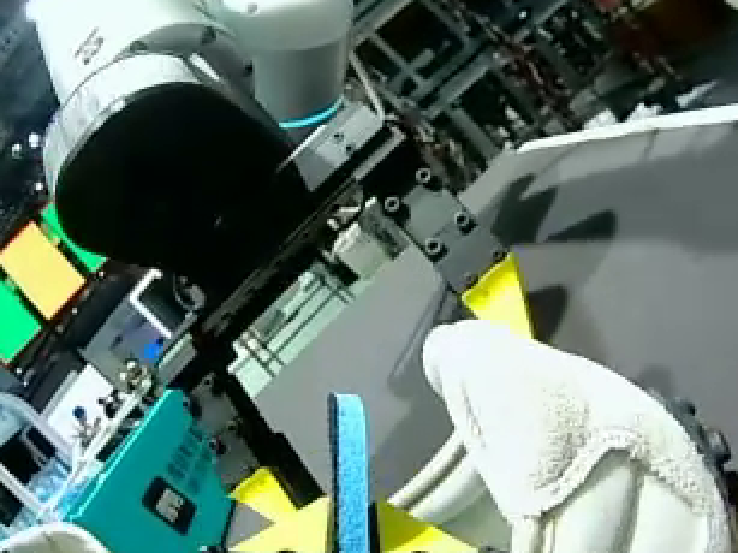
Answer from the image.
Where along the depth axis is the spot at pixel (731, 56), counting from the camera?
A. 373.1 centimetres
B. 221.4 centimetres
B
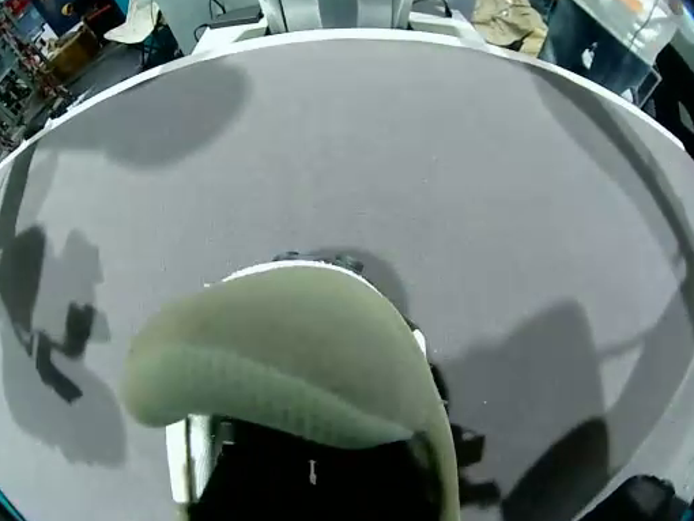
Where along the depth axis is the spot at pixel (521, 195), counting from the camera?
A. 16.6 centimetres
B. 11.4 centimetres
A
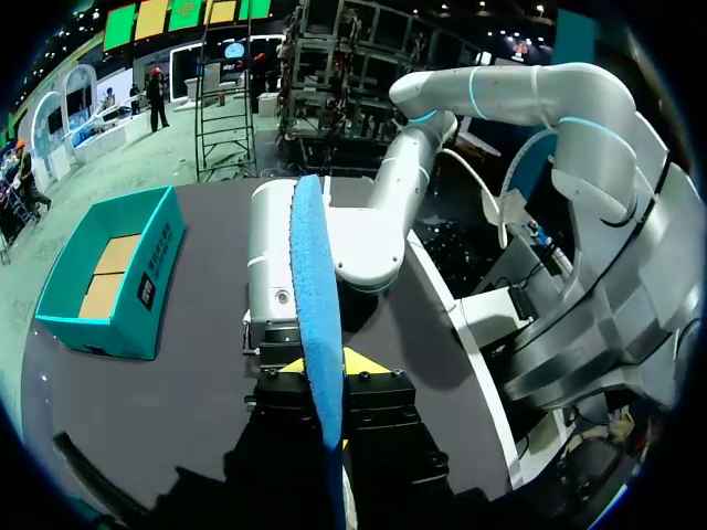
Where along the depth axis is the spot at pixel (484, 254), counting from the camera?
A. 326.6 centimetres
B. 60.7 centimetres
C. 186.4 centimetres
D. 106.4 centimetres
C
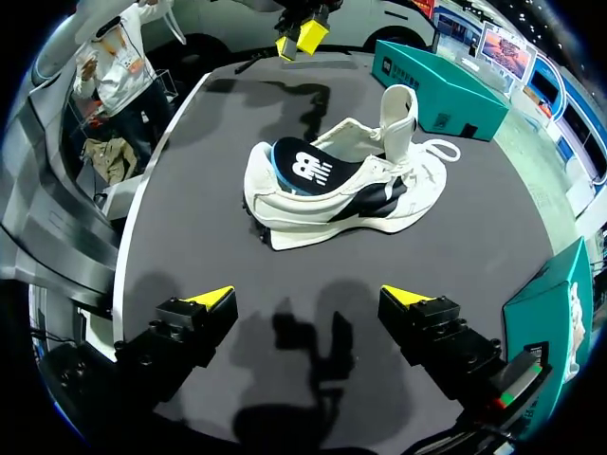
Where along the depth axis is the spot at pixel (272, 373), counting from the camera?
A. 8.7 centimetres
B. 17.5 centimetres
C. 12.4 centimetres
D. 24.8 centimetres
B
